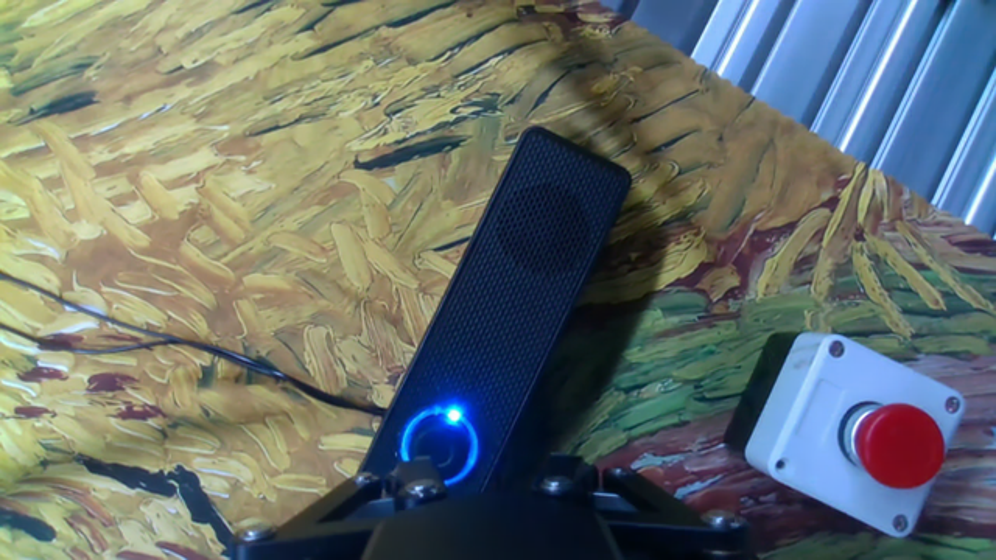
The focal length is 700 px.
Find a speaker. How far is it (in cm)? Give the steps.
Position in the image: (455, 414)
Opposite edges: (445, 295), (553, 348)
Apparent size = √((553 - 445)² + (348 - 295)²) = 120 px
Actual size ≈ 5.7 cm
Distance = focal length · actual size / apparent size = 700 · 5.7 / 120 = 33.2 cm
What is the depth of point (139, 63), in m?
0.390
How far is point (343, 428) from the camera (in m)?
0.380
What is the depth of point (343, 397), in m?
0.381
